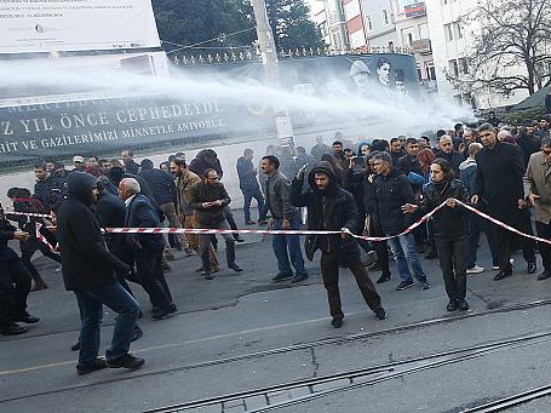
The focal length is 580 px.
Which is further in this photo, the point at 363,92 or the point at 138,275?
the point at 363,92

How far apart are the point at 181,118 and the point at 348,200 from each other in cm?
985

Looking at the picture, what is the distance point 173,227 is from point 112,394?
594cm

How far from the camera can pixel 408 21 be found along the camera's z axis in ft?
173

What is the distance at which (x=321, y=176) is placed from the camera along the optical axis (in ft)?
19.2

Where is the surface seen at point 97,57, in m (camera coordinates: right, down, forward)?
(-4.34, -3.64, 14.41)

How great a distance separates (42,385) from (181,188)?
4.13 metres

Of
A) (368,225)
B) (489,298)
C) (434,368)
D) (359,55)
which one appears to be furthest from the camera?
(359,55)

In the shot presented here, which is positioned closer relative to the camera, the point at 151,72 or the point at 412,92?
the point at 151,72

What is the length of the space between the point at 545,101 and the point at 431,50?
33237 millimetres

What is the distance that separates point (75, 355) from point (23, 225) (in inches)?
173

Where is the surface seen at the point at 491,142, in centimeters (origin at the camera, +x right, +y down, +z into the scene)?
(258, -77, 681)

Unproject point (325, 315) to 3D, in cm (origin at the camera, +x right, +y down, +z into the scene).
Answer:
(54, 118, 625)

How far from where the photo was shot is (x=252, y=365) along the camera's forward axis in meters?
5.11

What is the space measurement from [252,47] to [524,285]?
40.2ft

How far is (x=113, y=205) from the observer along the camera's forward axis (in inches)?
251

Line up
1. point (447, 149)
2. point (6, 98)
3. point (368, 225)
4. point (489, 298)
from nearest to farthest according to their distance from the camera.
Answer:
point (489, 298) → point (368, 225) → point (447, 149) → point (6, 98)

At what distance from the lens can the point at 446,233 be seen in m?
5.88

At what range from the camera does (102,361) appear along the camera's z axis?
5393 mm

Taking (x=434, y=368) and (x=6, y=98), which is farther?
(x=6, y=98)

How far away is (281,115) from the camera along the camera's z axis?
1418 centimetres

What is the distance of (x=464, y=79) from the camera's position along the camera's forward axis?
1675 inches

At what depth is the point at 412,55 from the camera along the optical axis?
841 inches
